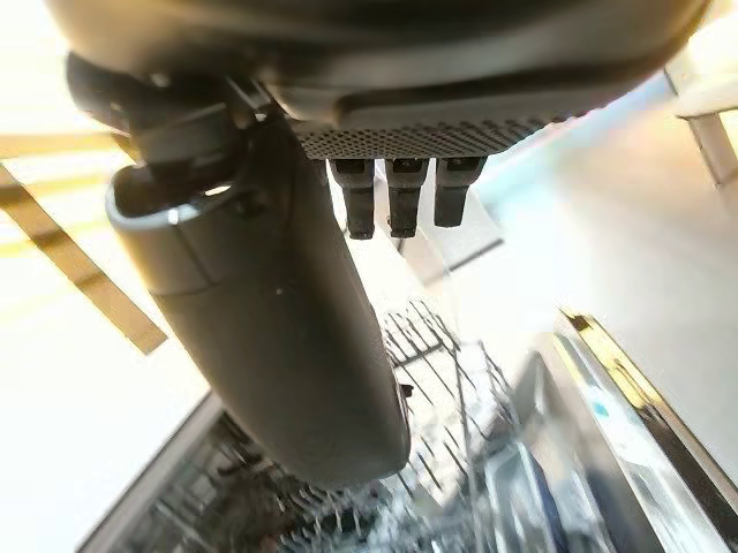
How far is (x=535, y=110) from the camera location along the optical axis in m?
0.063

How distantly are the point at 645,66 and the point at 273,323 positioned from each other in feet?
0.238

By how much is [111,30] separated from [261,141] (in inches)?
0.82

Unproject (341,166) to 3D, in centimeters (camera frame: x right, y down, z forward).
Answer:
(-1.0, -4.5, 13.0)

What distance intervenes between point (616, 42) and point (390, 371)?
0.074 metres

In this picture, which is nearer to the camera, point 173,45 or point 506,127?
point 173,45

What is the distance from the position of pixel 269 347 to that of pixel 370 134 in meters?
0.052

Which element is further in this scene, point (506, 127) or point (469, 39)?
point (506, 127)

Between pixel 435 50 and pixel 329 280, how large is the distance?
0.039 meters

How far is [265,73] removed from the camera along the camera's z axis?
0.050 m

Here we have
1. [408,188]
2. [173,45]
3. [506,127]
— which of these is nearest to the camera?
[173,45]

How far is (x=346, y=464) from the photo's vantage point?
81 millimetres

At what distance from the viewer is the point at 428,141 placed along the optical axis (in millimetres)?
83

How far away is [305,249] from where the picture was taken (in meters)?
0.059

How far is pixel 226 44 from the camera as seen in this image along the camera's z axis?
45 millimetres

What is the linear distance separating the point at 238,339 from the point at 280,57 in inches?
1.73

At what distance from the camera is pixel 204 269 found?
0.054m

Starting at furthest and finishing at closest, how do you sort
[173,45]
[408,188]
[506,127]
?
[408,188], [506,127], [173,45]

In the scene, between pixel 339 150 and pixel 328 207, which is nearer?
pixel 328 207

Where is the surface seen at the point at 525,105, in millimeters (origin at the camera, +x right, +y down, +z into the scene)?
(28, -32, 62)

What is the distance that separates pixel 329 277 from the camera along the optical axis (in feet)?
0.209

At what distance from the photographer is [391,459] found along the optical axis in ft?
0.285

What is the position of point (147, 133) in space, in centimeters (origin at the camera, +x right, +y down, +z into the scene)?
(-3.2, -2.2, 5.0)
